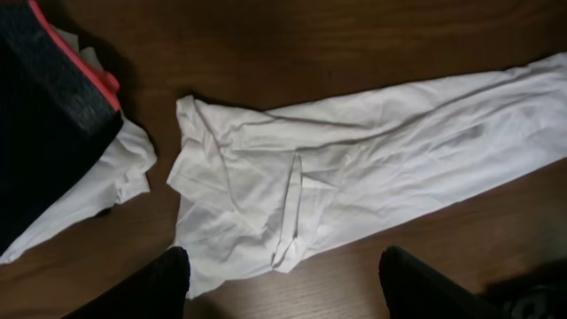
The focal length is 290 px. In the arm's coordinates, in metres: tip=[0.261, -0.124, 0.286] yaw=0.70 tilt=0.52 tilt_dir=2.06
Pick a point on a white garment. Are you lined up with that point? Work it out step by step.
White garment: at (302, 176)
Where the gripper would land: (257, 195)
Offset right in the picture ≈ 0.060 m
Offset up in the picture ≈ 0.025 m
Picture right, in the arm's axes = (cos(yaw), sin(yaw)) = (cos(0.70), sin(0.70)) = (0.765, 0.644)
Picture up, in the arm's axes = (-sin(yaw), cos(yaw)) = (-0.644, 0.765)
Move = offset right × picture right + offset up × picture up = 0.060 × (0.765, 0.644) + 0.025 × (-0.644, 0.765) = (0.030, 0.058) m
Target = tip + move = (0.261, -0.124) + (0.030, 0.058) = (0.291, -0.066) m
Length of the move = √(0.030² + 0.058²) = 0.065 m
Lined up (within 0.02 m)? 0.065 ≥ 0.02, so no
